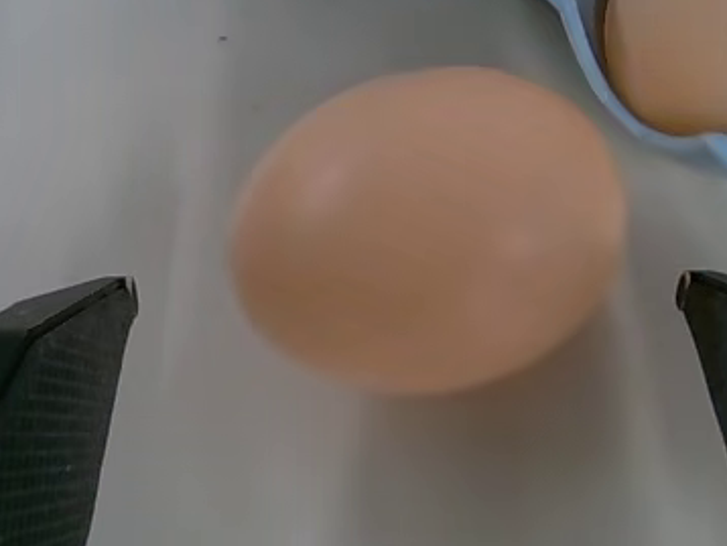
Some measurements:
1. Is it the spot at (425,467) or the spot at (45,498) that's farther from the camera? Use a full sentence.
Between the spot at (425,467) and the spot at (45,498), the greater distance from the camera belongs to the spot at (425,467).
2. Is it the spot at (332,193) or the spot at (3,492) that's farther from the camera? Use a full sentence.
Between the spot at (332,193) and the spot at (3,492), the greater distance from the camera belongs to the spot at (332,193).
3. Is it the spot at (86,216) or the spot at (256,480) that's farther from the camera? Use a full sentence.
Between the spot at (86,216) and the spot at (256,480), the greater distance from the camera belongs to the spot at (86,216).
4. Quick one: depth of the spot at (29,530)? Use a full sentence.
The distance between the lens and the spot at (29,530) is 7.1 cm.
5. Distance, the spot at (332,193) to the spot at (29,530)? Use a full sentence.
Taking depth into account, the spot at (332,193) and the spot at (29,530) are 4.7 cm apart.
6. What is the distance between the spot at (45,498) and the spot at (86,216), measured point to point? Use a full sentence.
Measured in 3D, the distance from the spot at (45,498) to the spot at (86,216) is 7.4 cm.
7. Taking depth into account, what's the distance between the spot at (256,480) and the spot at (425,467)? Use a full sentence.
The estimated distance from the spot at (425,467) to the spot at (256,480) is 2.4 cm.
